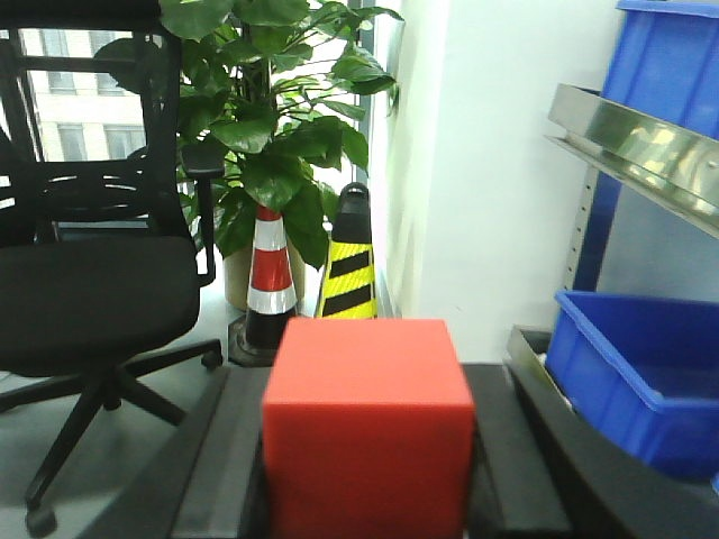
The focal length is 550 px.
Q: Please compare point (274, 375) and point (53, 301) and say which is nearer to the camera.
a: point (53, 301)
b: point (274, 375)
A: b
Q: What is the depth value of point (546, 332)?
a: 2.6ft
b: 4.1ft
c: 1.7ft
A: b
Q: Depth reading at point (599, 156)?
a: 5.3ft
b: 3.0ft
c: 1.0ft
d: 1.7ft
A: b
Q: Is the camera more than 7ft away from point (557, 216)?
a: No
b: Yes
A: a
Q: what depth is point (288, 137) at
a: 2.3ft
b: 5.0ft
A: b
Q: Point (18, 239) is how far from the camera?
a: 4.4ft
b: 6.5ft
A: a
